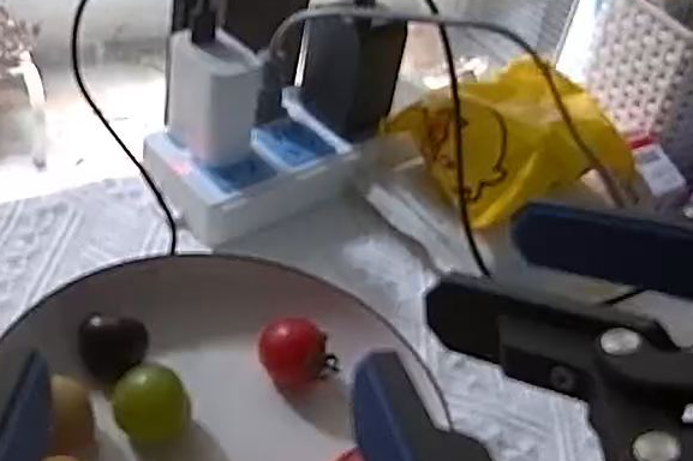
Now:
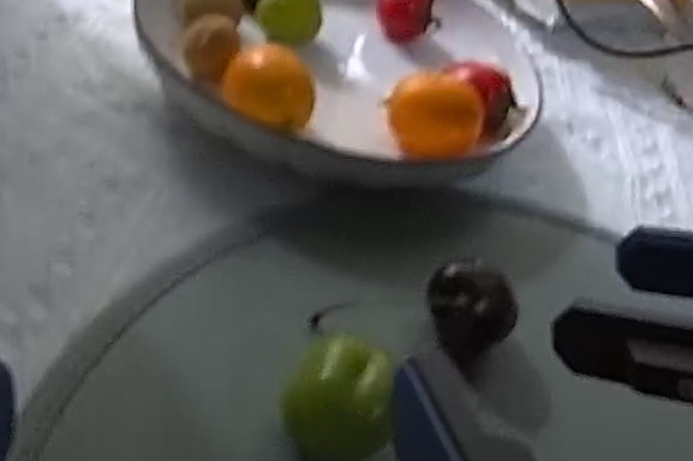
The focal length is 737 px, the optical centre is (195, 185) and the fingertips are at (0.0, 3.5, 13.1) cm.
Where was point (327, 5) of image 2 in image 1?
[198, 362]
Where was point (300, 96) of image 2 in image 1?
out of view
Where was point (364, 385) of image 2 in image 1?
out of view
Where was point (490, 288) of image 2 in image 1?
out of view
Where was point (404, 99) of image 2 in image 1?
out of view
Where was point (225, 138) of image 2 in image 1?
out of view
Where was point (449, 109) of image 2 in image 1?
out of view
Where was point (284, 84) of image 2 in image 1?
out of view
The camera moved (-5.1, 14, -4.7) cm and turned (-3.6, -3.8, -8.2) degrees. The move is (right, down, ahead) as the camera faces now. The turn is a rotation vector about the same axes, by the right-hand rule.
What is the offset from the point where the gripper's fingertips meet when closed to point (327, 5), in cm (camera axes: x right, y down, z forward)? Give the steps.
Same point in image 1: (198, 362)
Lens distortion: small
Without the rotation = (198, 362) rotated by (3.6, 3.8, 8.2) degrees = (225, 316)
Disparity in y = 316 - 5 = 311 px
Pixels from centre = 316 - 185 = 131 px
Depth = (focal length × move down - pixels from centre × move ahead) / disparity = (737 × 14 - 131 × (-4.7)) / 311 = (10318 - (-615.7)) / 311 = 10933.7 / 311 = 35.2 cm
Right of the camera ≈ 6.5 cm
Down from the camera ≈ -8.9 cm
From the fingertips = (right, down, depth) - fingertips = (6.5, -8.9, 35.2) - (0.0, 3.5, 13.1) = (6.5, -12.4, 22.1) cm
Between the fingers? no
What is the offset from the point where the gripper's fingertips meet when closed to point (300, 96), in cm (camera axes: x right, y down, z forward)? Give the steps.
Same point in image 1: out of view, so can't triangulate
Estimated depth ≈ 26.1 cm
Right of the camera = (x - centre x) × depth / focal length = (300 - 195) × 26.1 / 737 = 3.7 cm
Down from the camera = (y - centre y) × depth / focal length = (96 - 185) × 26.1 / 737 = -3.2 cm
From the fingertips = (right, down, depth) - fingertips = (3.7, -3.2, 26.1) - (0.0, 3.5, 13.1) = (3.7, -6.7, 13.0) cm
Between the fingers? no
